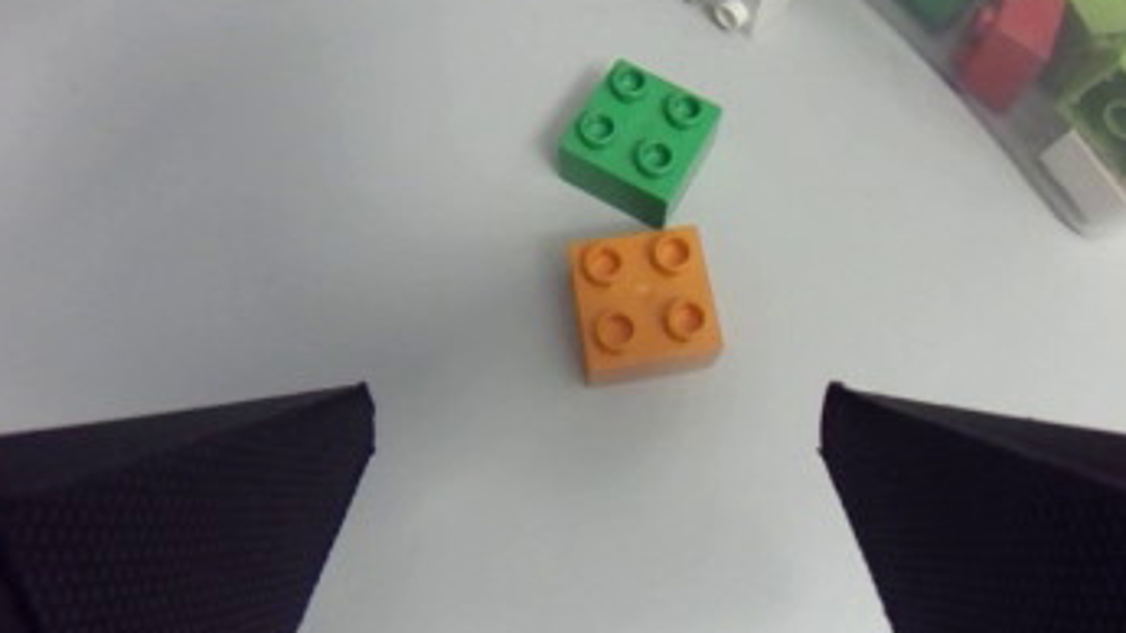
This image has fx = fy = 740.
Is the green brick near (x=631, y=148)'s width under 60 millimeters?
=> Yep
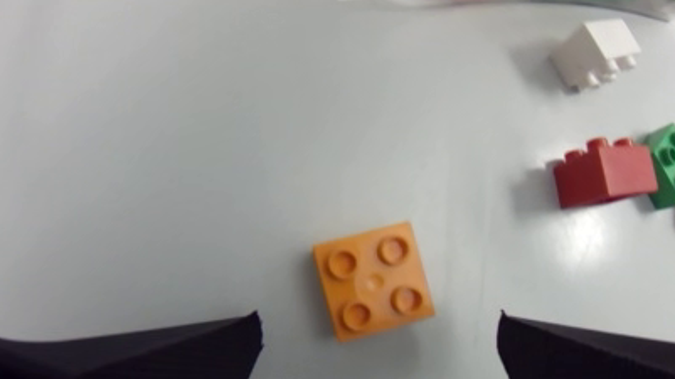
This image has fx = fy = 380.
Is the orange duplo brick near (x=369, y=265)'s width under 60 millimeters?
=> Yep
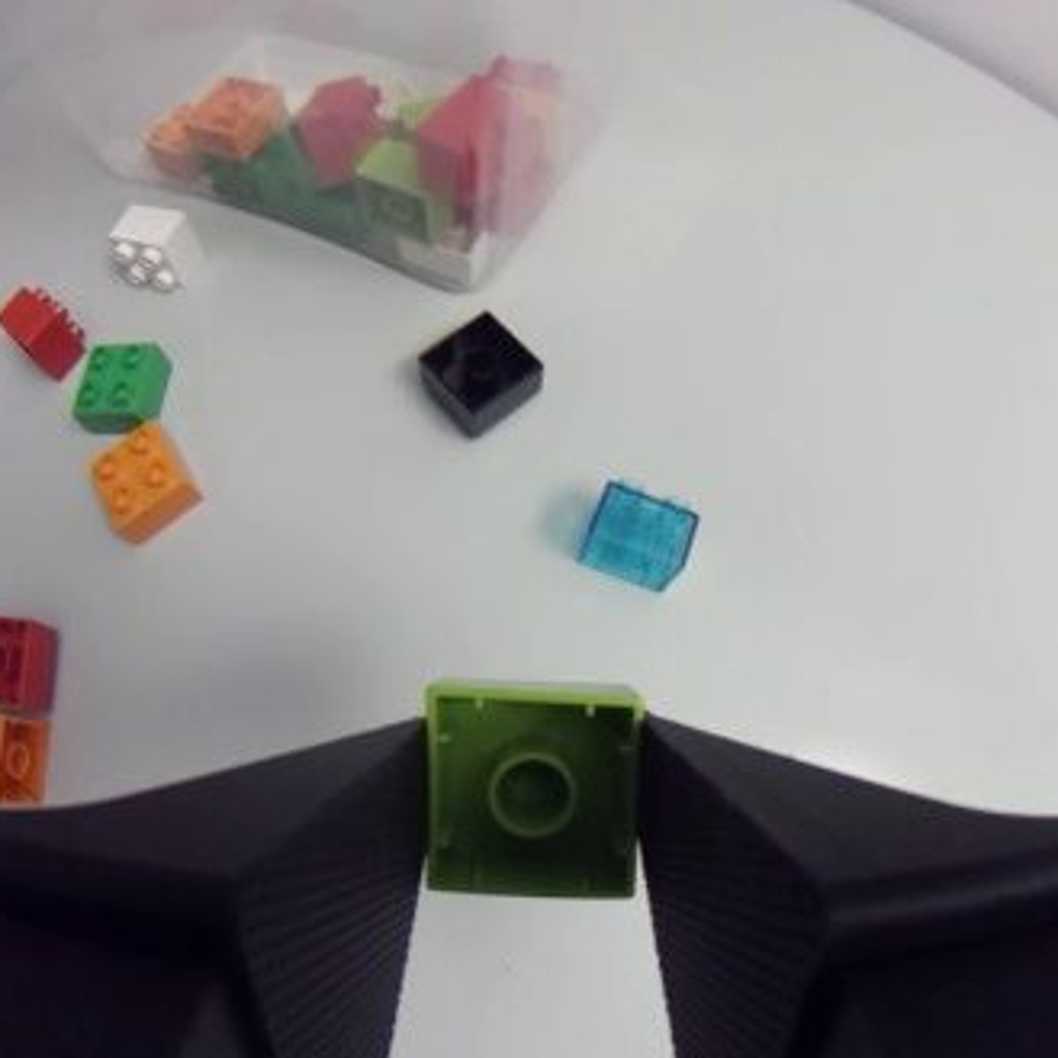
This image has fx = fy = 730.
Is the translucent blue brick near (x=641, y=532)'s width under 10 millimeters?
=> Nope
